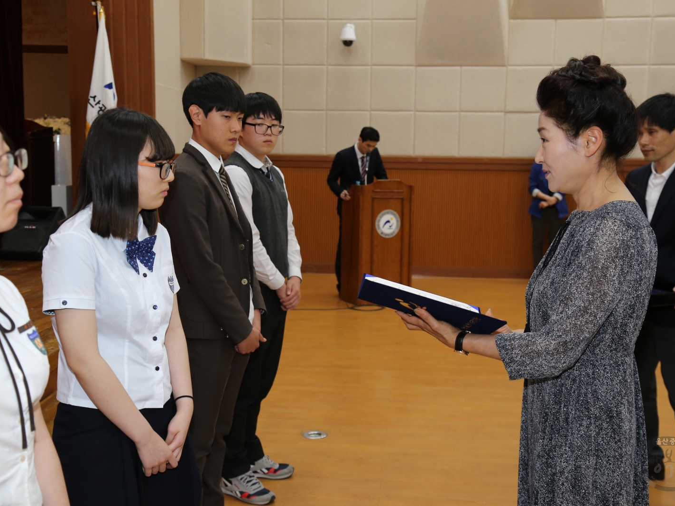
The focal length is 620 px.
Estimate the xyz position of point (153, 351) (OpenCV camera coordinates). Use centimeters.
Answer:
(-43, 23, 145)

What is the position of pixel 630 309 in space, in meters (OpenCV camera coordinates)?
(0.63, 0.12, 1.35)

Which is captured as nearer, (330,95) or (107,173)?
(107,173)

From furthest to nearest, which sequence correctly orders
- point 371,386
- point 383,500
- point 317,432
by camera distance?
point 371,386 > point 317,432 > point 383,500

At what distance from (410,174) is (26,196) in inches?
161

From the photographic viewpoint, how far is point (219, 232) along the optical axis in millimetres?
2016

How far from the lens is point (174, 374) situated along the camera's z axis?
61.3 inches

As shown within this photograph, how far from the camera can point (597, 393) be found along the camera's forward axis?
1374mm

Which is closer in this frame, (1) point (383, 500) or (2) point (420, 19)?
(1) point (383, 500)

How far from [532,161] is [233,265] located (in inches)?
220

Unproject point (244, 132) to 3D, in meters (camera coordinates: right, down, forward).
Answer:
(-0.39, -0.50, 2.59)

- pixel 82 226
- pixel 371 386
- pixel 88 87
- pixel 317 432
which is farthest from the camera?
pixel 88 87

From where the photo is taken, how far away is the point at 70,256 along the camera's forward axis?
4.35 feet

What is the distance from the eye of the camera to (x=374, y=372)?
13.0 feet

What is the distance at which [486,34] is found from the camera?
22.5 ft

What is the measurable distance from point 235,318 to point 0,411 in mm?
1058

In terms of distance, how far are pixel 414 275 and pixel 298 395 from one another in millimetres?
3981

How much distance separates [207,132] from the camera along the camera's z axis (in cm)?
211

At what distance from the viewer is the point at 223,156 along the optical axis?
258cm

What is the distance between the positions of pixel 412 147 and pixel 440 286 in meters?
1.67

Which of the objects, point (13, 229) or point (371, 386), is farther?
point (13, 229)

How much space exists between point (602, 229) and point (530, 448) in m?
0.58

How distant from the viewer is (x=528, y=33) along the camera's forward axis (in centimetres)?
692
